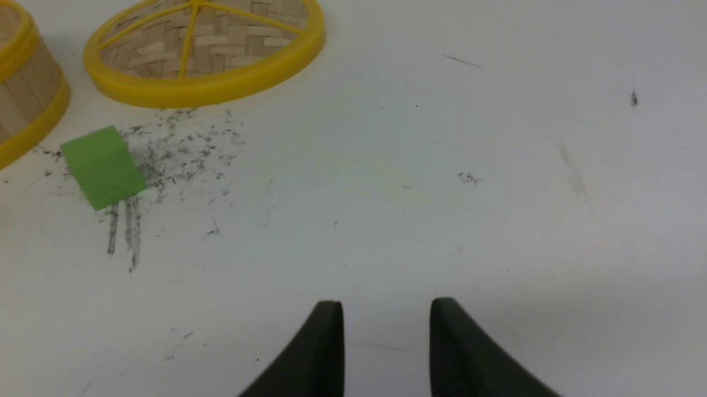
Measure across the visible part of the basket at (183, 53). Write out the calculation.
True size ≈ 18.0 cm
Opposite edges: (84, 54), (317, 54)
Size in the image = 317 - 84 = 233 px
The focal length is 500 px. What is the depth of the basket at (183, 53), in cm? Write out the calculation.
Distance = focal length · true size / size in the image = 500 · 18.0 / 233 = 38.6 cm
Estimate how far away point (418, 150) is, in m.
0.298
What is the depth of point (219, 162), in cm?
30.5
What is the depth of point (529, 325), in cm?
21.0
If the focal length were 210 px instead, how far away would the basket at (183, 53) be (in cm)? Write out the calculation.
Distance = focal length · true size / size in the image = 210 · 18.0 / 233 = 16.2 cm
